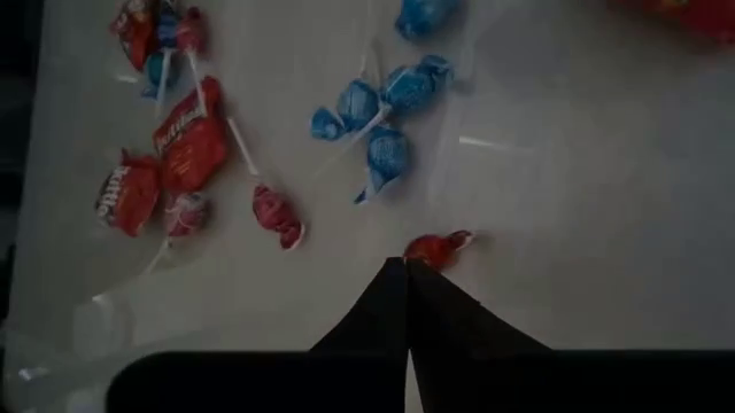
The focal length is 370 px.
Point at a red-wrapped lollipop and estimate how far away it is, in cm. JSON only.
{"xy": [432, 248], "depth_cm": 16.7}
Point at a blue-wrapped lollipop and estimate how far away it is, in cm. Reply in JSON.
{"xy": [422, 18], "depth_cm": 16.8}
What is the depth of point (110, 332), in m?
0.332
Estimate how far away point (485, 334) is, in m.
0.062
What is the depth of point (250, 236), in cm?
24.6
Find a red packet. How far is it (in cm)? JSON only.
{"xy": [190, 143], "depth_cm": 25.8}
